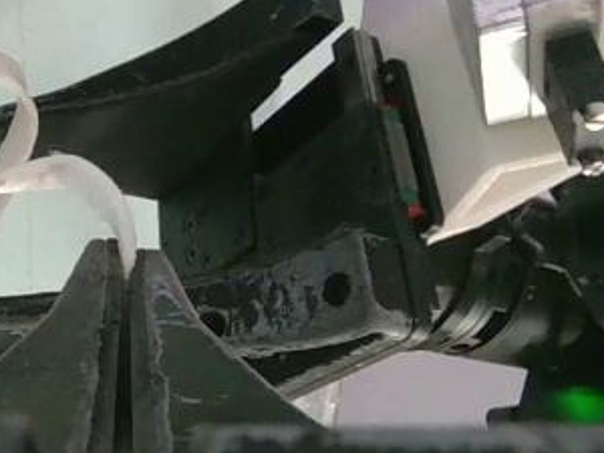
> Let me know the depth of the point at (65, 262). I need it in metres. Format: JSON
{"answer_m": 0.363}
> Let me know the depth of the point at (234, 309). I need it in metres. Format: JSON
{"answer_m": 0.204}
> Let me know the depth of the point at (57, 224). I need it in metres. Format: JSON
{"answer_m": 0.349}
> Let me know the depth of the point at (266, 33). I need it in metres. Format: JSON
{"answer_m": 0.225}
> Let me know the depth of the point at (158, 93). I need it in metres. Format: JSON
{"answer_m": 0.232}
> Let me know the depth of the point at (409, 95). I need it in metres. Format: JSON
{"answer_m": 0.223}
